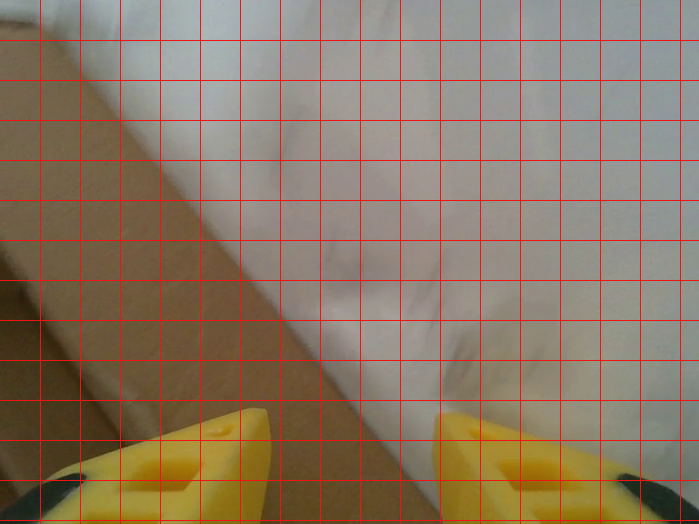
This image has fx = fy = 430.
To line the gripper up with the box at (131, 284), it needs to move 5.8 centimetres to the left.
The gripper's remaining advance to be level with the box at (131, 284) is 2.9 centimetres.
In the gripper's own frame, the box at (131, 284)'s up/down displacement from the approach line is 2.0 centimetres up.
